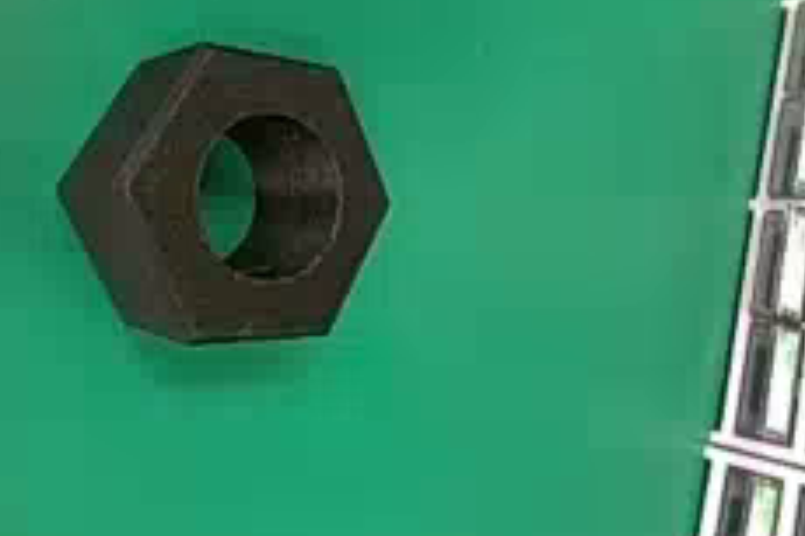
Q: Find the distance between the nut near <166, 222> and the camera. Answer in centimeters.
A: ~20.2 cm
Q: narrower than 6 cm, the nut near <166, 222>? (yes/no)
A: no
